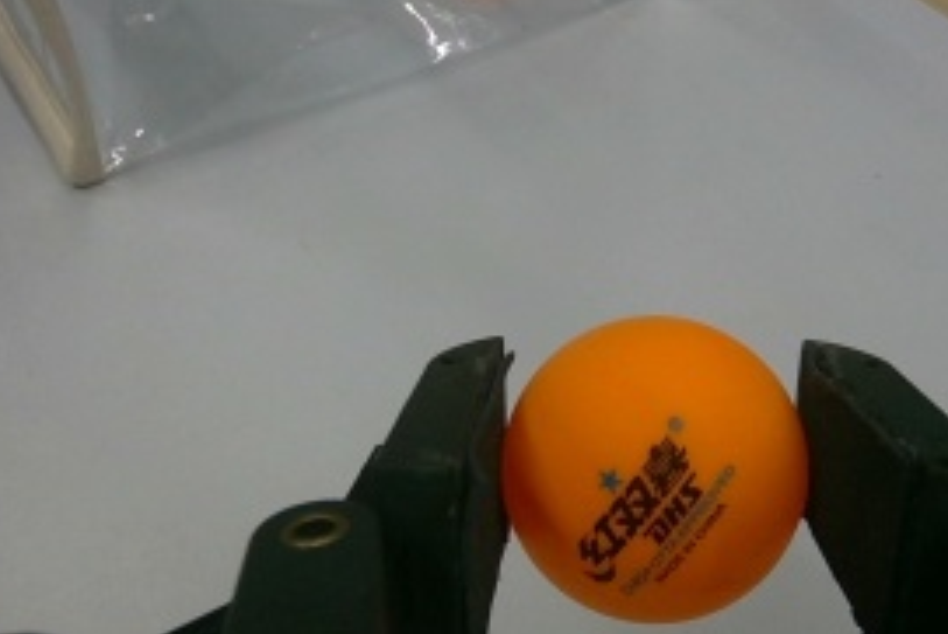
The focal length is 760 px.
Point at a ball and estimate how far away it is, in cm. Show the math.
Position in the image: (655, 446)
Edges: (548, 577), (761, 364)
Apparent span = √((761 - 548)² + (577 - 364)²) = 301 px
Real span ≈ 3.5 cm
Distance = focal length · real span / apparent span = 760 · 3.5 / 301 = 8.8 cm
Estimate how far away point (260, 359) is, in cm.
21.2
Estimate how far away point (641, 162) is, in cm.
27.0
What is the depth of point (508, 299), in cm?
23.1
